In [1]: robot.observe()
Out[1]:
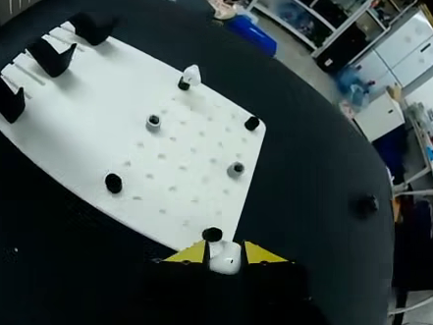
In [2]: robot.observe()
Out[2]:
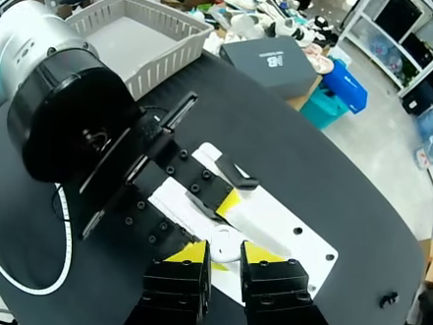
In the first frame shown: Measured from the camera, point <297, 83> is 32.4 cm away.
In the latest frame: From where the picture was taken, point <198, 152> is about 31.9 cm away.
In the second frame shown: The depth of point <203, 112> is 35.9 cm.
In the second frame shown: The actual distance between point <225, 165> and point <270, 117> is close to 15.5 cm.
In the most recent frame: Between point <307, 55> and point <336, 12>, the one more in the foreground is point <307, 55>.
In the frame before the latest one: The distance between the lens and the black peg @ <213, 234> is 14.4 cm.
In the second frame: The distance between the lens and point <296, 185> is 33.2 cm.
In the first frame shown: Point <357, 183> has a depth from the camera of 28.8 cm.
